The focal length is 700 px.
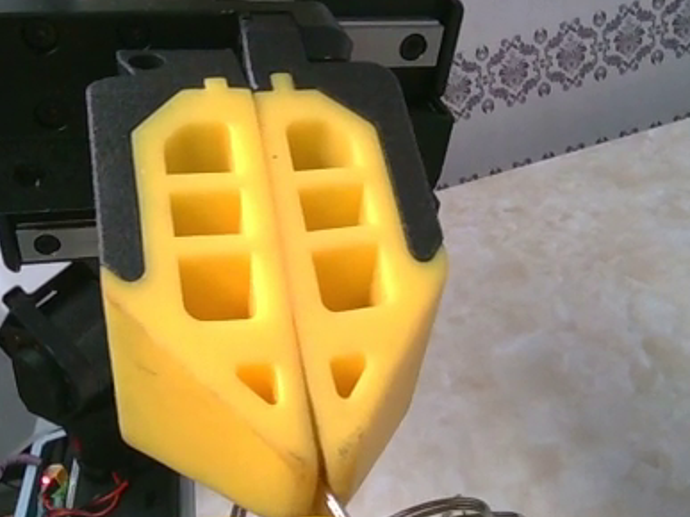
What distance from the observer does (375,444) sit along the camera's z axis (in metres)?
0.10

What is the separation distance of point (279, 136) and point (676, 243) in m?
0.51

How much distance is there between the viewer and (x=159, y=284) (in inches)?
3.69

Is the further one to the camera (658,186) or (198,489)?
(658,186)

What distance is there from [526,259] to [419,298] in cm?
49.1

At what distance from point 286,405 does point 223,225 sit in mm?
31

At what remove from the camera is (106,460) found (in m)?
0.44

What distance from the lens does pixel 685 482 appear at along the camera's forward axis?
1.241 feet

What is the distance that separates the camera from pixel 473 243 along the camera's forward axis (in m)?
0.61

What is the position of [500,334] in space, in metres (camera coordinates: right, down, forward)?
(0.108, 0.054, 0.506)

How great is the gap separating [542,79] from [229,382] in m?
0.72

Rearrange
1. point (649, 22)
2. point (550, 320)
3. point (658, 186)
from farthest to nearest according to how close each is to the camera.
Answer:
point (649, 22), point (658, 186), point (550, 320)

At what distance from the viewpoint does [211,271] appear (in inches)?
3.88

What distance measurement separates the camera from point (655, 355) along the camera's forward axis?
0.46m

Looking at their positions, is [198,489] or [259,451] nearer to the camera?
[259,451]

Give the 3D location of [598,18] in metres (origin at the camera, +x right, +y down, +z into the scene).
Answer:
(0.247, -0.236, 0.727)

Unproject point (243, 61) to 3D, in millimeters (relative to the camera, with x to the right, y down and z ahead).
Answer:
(-18, -35, 126)

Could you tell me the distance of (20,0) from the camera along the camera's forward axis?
12.2cm

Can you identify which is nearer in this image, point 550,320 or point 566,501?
point 566,501

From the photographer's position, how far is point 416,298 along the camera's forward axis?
0.10 meters

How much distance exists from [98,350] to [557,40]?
55.8 centimetres

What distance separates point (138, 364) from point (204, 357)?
11 mm

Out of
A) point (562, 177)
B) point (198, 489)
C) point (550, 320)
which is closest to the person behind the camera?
point (198, 489)
